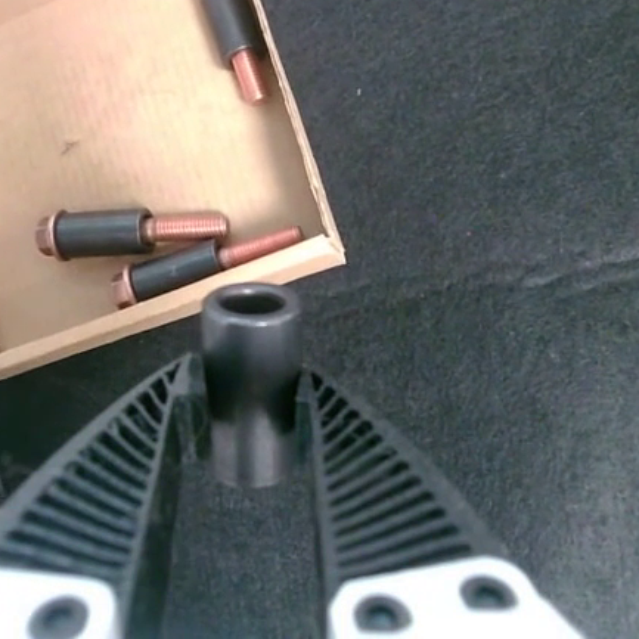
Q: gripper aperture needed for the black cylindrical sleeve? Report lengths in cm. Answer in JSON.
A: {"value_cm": 1.7}
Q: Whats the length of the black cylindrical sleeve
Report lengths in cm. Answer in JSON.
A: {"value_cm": 4.0}
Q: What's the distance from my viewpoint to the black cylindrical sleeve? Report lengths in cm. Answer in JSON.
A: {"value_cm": 11.9}
